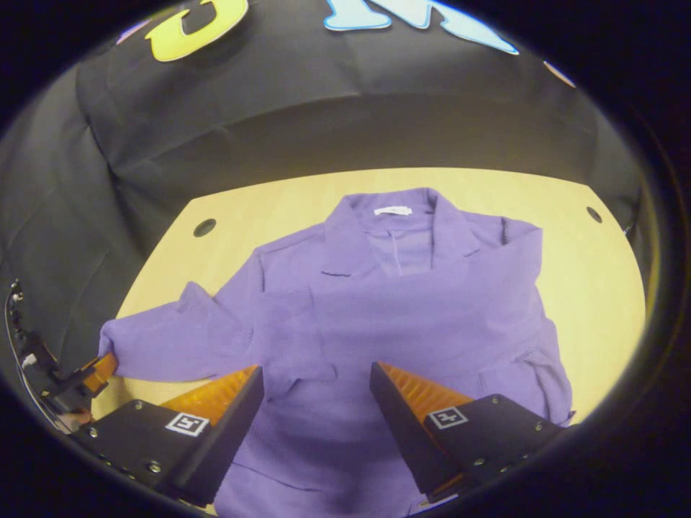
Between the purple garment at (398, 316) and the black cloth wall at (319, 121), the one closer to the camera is the purple garment.
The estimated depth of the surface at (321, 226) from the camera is 33.0cm.
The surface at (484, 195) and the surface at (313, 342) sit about 38.8cm from each other.
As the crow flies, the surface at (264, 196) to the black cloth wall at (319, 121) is 21.4cm.
